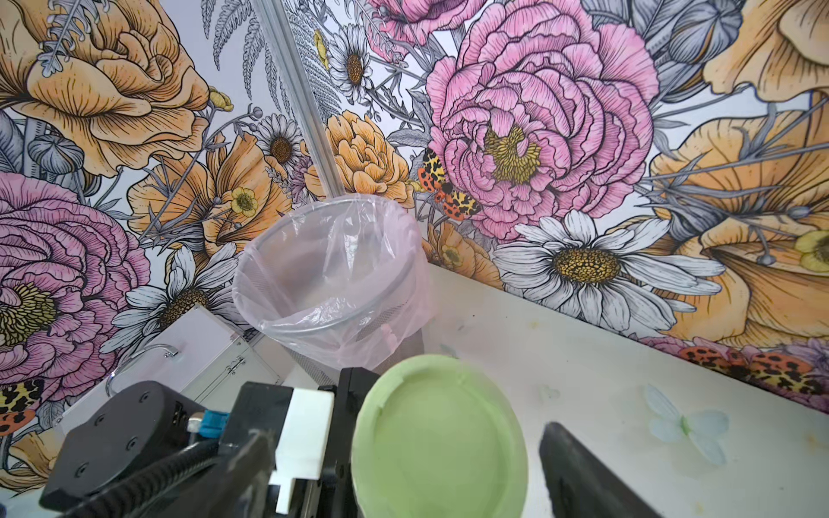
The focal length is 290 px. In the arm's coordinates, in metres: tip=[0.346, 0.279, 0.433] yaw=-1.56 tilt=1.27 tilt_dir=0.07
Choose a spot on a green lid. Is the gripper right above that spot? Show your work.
Green lid: at (438, 452)
Where the gripper would land: (426, 475)
Offset right in the picture ≈ 0.006 m
Offset up in the picture ≈ 0.009 m
Picture right, in the arm's axes = (cos(yaw), sin(yaw)) = (cos(-1.56), sin(-1.56)) = (0.011, -1.000)
Picture up, in the arm's axes = (-sin(yaw), cos(yaw)) = (1.000, 0.011)
Move = offset right × picture right + offset up × picture up = 0.006 × (0.011, -1.000) + 0.009 × (1.000, 0.011) = (0.009, -0.006) m
New position = tip + move = (0.346, 0.279) + (0.009, -0.006) = (0.355, 0.273) m
Distance to move = √(0.009² + (-0.006)²) = 0.011 m
Lined up (within 0.02 m)? 0.011 < 0.02, so yes
